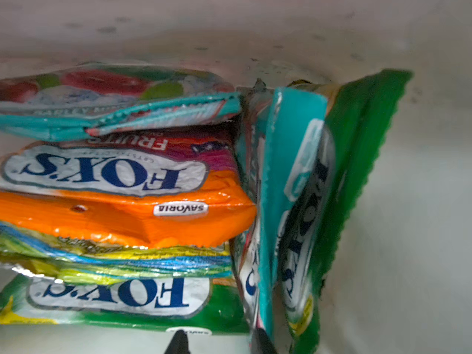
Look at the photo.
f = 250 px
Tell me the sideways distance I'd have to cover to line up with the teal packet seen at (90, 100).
Estimate: 6.8cm to the left.
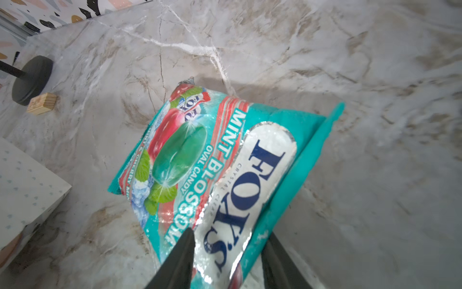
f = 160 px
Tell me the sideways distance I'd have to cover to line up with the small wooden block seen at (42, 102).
Estimate: 33.8cm to the left.
